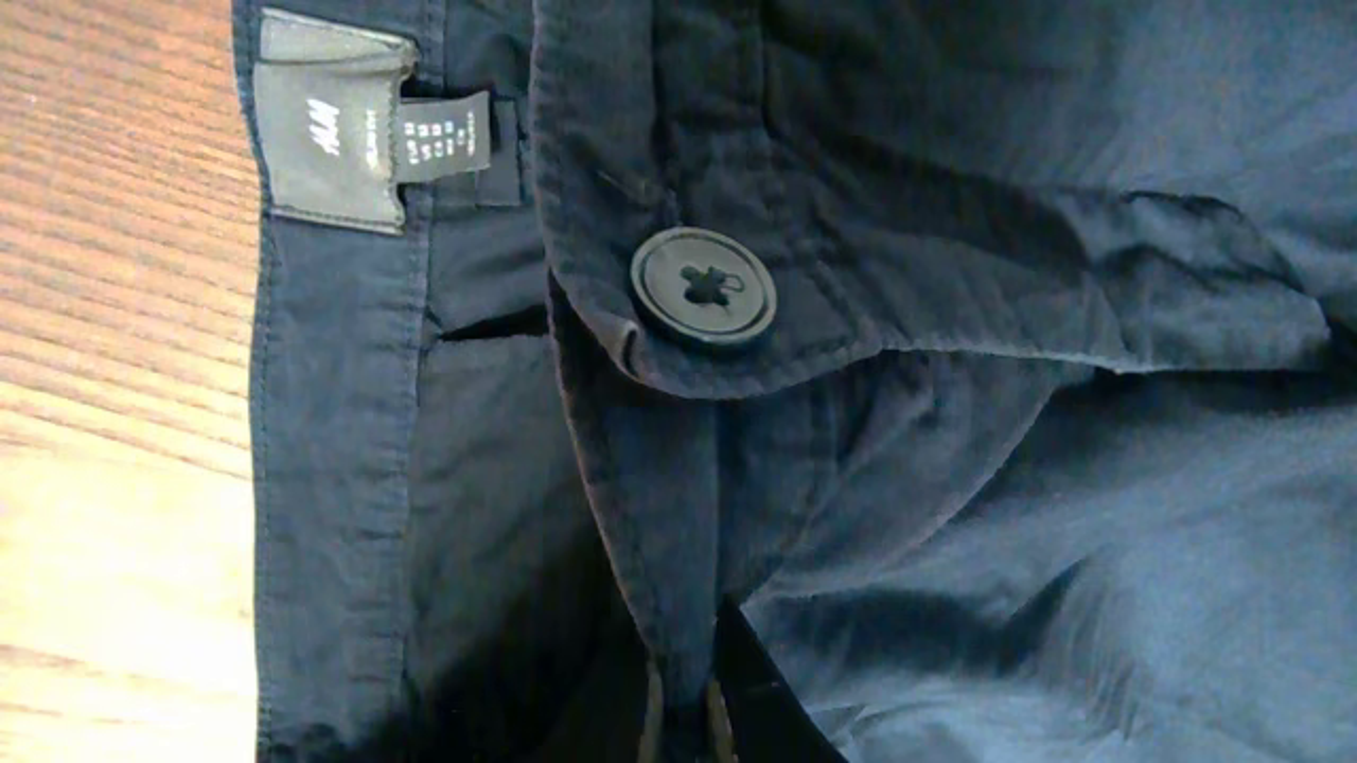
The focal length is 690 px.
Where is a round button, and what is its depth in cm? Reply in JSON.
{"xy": [700, 276], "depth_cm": 14.7}
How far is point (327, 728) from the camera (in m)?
0.200
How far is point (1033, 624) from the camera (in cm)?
20.2
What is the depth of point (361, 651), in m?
0.191
